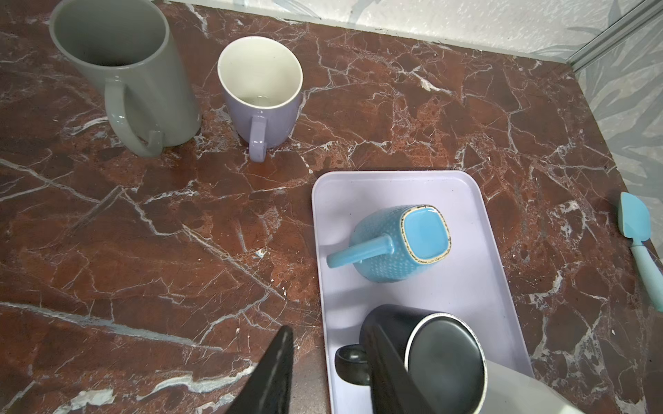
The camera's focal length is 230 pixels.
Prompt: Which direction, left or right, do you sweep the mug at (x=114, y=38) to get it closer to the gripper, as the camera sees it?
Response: Right.

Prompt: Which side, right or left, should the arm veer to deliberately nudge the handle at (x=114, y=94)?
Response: Left.

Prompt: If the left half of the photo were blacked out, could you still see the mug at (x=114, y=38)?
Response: No.

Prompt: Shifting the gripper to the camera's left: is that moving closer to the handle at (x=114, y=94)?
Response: Yes.

